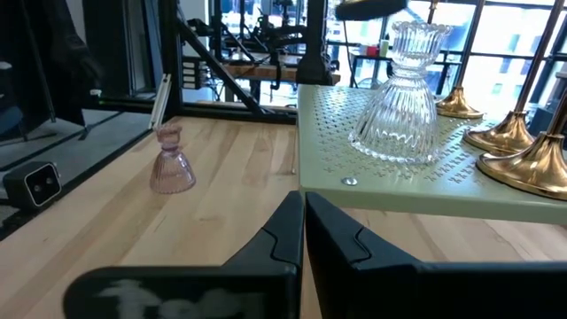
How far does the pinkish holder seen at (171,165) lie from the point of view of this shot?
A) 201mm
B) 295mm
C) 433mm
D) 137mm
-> C
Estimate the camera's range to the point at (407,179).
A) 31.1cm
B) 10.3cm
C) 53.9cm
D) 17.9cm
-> D
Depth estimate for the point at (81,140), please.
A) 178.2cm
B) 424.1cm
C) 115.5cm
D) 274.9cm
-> D
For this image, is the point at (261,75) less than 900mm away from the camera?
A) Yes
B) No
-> B
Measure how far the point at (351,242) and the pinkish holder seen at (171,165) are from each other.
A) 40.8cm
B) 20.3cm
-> A
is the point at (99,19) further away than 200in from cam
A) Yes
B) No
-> B
